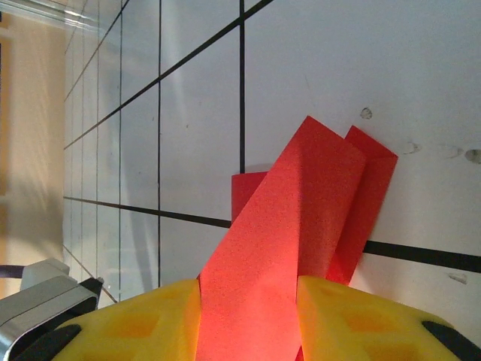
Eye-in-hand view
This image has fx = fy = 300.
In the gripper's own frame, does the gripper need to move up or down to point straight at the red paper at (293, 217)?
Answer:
The gripper should go up.
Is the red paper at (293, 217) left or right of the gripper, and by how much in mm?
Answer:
15 millimetres to the right, approximately.
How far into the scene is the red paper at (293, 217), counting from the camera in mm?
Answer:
I'd estimate 93 millimetres.
